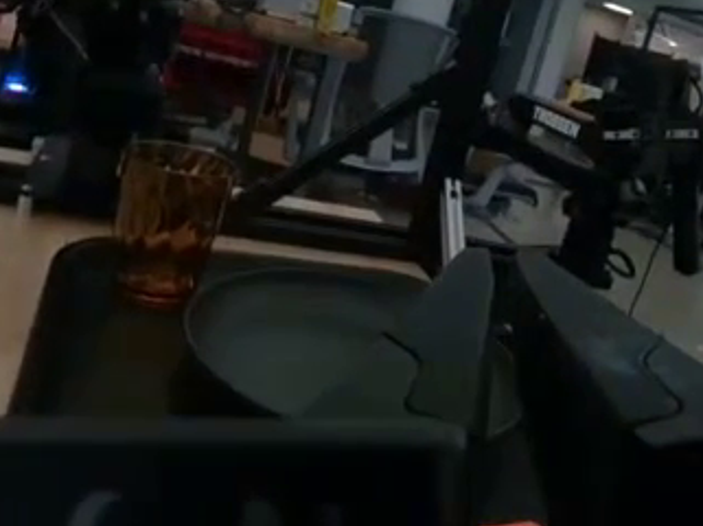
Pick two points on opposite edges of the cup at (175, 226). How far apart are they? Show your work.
Real span ≈ 7.4 cm
Edge pixels: (117, 217), (214, 233)
Span in the image = √((214 − 117)² + (233 − 217)²) = 98 px
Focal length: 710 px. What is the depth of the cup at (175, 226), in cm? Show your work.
Distance from the camera = focal length × real span ÷ span in the image = 710 × 7.4 ÷ 98 = 53.6 cm
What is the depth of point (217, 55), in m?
3.315
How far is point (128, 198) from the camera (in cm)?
54.7
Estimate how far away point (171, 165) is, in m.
0.559
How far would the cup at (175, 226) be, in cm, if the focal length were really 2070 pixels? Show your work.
Distance from the camera = focal length × real span ÷ span in the image = 2070 × 7.4 ÷ 98 = 156.3 cm
